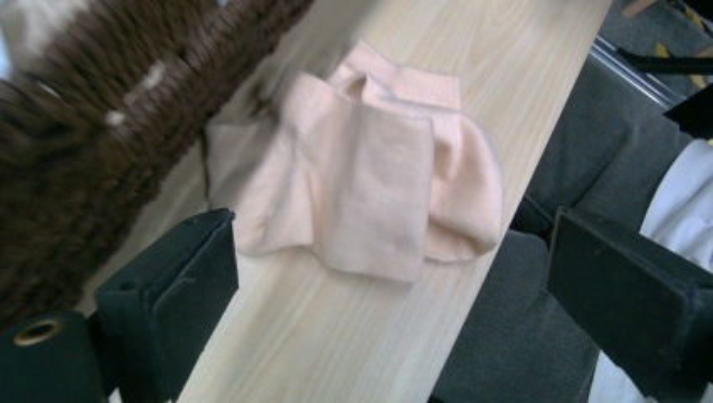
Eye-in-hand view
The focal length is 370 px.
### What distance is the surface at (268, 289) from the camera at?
Roughly 7.1 in.

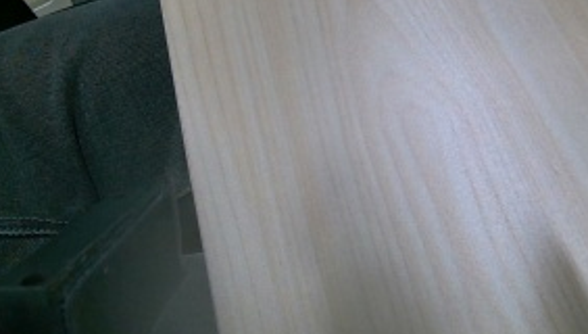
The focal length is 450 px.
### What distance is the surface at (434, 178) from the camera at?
Roughly 5.0 in.

